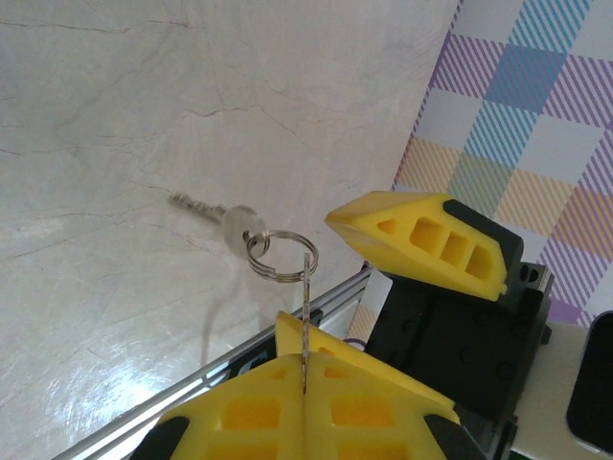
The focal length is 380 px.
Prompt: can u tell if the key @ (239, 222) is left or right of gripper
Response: From the hand's current position, the key @ (239, 222) is to the left.

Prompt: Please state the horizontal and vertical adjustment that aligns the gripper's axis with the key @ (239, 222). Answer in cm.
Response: In the gripper frame, pointing the fingers straight at the key @ (239, 222) calls for a shift of 5.1cm to the left and 5.9cm down.

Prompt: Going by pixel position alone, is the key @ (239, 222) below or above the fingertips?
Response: The key @ (239, 222) appears above the fingertips in the shot.

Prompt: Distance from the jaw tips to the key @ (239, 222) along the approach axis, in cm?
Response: The forward distance from the fingertips along the tool axis to the key @ (239, 222) is 21.8cm.

